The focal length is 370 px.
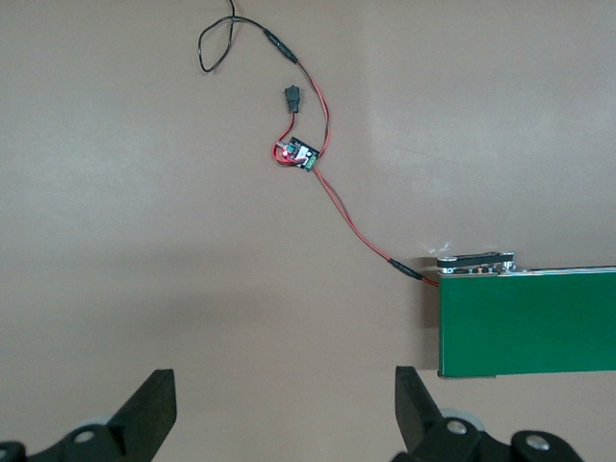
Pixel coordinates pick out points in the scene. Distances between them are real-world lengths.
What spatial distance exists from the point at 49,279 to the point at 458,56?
737mm

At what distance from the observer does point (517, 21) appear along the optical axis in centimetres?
55.2

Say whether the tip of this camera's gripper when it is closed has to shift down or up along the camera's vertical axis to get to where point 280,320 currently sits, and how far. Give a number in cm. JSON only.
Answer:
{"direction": "down", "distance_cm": 7.6}

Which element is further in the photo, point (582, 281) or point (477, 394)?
point (477, 394)

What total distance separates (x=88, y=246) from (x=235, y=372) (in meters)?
0.32

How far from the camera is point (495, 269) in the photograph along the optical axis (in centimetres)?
54.5

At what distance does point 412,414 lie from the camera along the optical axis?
0.405 feet

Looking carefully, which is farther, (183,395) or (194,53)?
(183,395)

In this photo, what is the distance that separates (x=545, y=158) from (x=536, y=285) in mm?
201

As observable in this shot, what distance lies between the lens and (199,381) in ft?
2.04

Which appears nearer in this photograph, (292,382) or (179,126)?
(179,126)

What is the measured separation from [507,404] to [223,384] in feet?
1.57

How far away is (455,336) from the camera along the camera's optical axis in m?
0.54

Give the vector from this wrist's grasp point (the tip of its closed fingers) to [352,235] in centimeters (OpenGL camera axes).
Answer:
(7.6, 6.2, -42.8)

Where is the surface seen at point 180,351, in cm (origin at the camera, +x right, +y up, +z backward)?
(-21.7, -19.4, -61.7)

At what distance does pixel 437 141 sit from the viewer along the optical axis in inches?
22.61

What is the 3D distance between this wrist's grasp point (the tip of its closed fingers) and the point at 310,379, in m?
0.49

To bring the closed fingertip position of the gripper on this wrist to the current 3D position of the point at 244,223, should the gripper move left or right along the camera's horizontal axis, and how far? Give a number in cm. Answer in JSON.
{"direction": "left", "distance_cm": 9.4}

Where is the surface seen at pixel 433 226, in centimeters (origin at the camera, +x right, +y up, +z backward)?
(19.4, 1.3, -58.9)

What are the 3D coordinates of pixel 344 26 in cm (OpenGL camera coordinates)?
(5.0, 31.3, -55.5)

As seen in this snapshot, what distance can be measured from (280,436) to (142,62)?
0.64 meters

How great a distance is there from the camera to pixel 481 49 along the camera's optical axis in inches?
21.94

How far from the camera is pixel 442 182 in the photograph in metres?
0.58

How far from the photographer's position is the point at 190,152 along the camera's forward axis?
1.900 ft

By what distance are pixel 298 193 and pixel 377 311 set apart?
228mm
